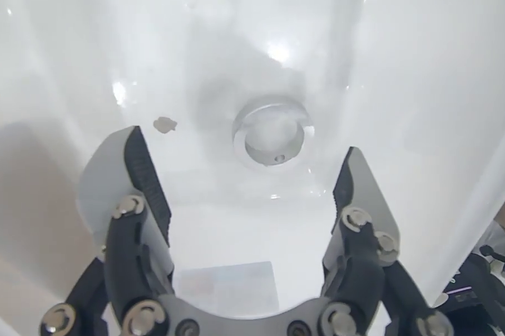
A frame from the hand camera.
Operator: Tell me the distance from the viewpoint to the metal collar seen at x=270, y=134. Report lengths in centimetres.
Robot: 17.9 centimetres
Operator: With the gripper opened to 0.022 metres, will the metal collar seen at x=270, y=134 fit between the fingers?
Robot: nope
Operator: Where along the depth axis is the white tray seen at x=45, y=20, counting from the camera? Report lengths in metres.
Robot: 0.130 metres
